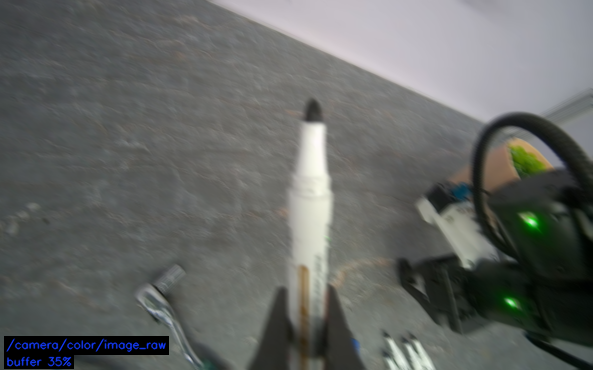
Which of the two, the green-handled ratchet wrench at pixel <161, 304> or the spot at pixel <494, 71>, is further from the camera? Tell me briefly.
The spot at pixel <494, 71> sits farther back.

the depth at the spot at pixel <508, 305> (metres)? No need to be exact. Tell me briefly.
It's about 0.18 meters away.

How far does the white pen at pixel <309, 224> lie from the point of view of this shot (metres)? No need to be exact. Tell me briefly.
About 0.06 meters.

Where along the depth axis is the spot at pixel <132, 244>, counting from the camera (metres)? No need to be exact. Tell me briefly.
Roughly 0.22 meters.

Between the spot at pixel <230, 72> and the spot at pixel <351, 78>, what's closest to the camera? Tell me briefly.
The closer one is the spot at pixel <230, 72>.

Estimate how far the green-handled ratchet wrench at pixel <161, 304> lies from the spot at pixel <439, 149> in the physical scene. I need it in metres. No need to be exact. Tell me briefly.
Roughly 0.56 meters in a straight line.

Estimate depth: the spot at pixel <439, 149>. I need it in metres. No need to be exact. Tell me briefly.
Around 0.48 meters.

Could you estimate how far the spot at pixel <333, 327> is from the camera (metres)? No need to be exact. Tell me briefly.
That's 0.06 meters.

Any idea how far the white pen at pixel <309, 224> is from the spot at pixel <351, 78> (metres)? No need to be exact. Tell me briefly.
About 0.48 meters apart.

